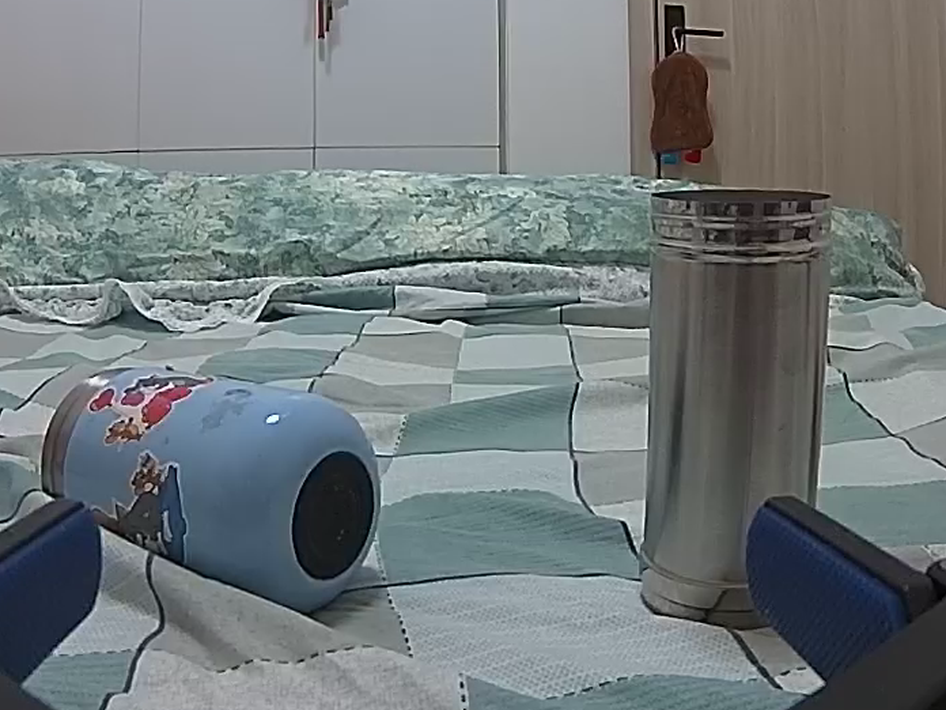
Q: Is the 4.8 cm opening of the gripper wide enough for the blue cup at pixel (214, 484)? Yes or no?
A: no
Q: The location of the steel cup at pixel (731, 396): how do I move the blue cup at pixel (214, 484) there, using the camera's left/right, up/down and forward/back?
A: right 17.2 cm / up 3.0 cm / back 0.4 cm
